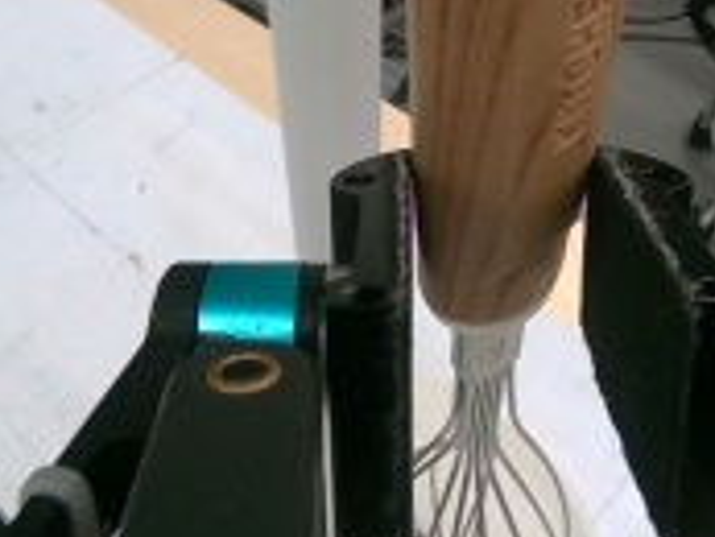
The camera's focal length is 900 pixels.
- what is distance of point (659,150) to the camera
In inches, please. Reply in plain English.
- Point (659,150) has a depth from the camera of 58.6in.
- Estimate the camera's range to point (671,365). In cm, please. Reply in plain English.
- Point (671,365) is at a depth of 7.8cm.
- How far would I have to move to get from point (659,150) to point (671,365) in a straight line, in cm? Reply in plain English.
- Between point (659,150) and point (671,365), the distance is 150.5cm.
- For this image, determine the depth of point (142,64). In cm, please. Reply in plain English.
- Seen from the camera, point (142,64) lies at a depth of 61.7cm.
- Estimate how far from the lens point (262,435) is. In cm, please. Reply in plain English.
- Point (262,435) lies at roughly 6.4cm from the camera.
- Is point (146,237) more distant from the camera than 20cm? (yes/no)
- yes
